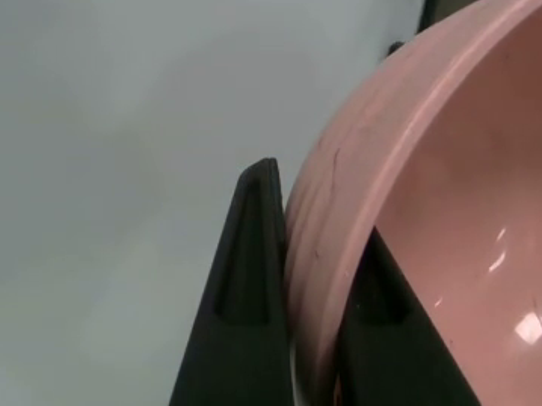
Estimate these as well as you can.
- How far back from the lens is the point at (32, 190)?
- 8.9 in
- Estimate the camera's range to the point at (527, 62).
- 5.0 in
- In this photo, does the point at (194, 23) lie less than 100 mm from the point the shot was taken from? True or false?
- false
